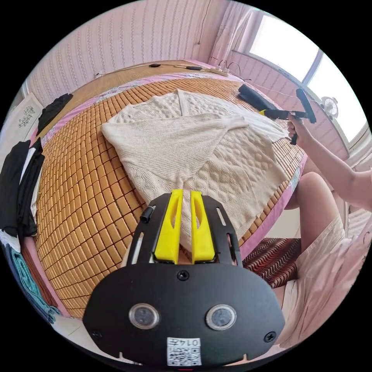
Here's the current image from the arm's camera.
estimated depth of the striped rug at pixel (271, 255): 35.7 cm
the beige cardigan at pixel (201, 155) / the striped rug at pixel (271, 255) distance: 53.2 cm
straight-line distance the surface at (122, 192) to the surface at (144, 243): 20.0 cm
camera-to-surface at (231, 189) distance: 24.4 cm
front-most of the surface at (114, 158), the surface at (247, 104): the surface at (114, 158)
